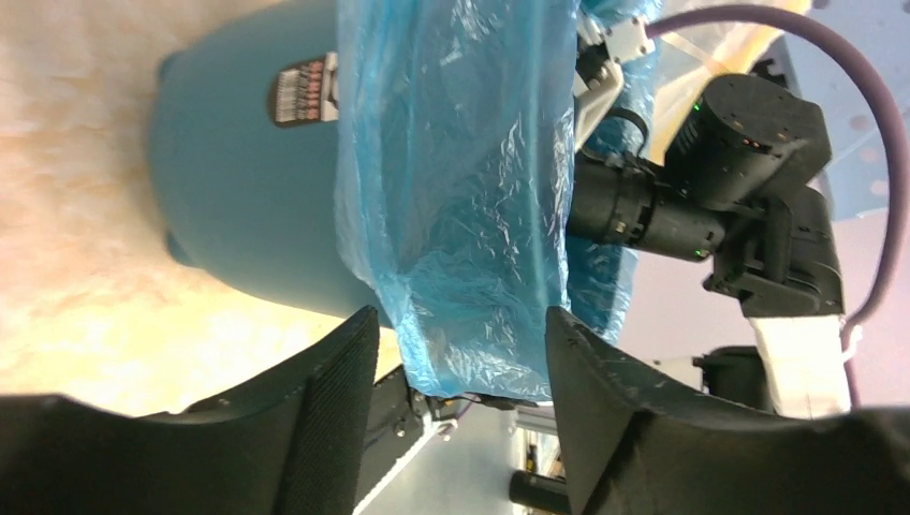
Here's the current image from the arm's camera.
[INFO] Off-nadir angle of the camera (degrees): 62
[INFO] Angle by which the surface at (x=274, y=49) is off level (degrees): 89
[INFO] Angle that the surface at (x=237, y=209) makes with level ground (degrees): 87
